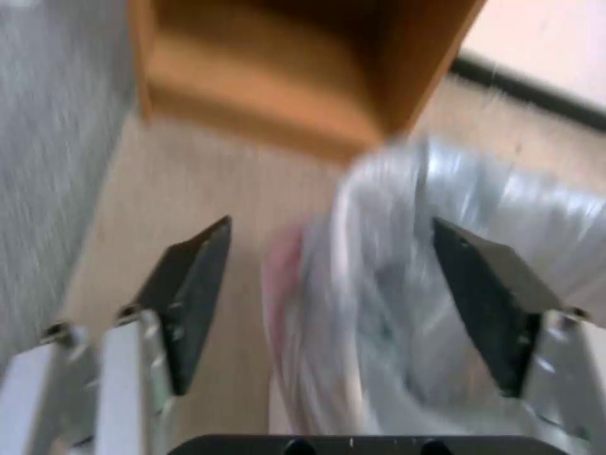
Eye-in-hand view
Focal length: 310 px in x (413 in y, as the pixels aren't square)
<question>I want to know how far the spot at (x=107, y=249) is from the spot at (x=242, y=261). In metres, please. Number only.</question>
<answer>0.164</answer>
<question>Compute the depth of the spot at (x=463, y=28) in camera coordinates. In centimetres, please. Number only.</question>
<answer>36.6</answer>
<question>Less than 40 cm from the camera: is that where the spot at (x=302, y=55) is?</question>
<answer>No.</answer>
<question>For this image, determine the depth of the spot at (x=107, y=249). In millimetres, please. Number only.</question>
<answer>379</answer>
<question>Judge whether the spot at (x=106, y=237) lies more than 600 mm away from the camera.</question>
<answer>No.</answer>
